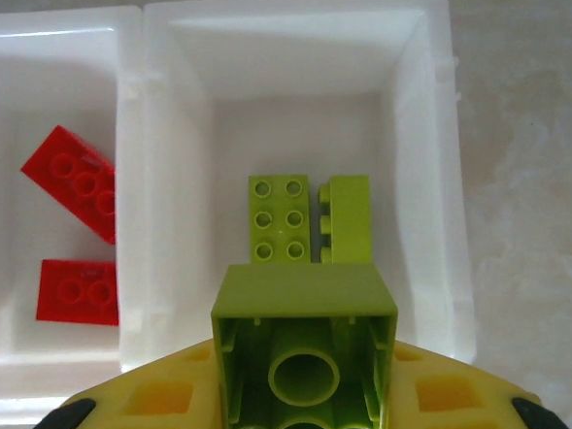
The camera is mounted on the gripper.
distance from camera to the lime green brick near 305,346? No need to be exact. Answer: 8 centimeters.
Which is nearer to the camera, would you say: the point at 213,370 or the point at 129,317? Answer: The point at 213,370.
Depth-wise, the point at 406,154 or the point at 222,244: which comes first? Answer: The point at 406,154.
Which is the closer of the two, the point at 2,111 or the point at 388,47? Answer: The point at 388,47.
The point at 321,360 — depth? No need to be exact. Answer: 8 centimeters.
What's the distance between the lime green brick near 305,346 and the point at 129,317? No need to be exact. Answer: 9 centimeters.
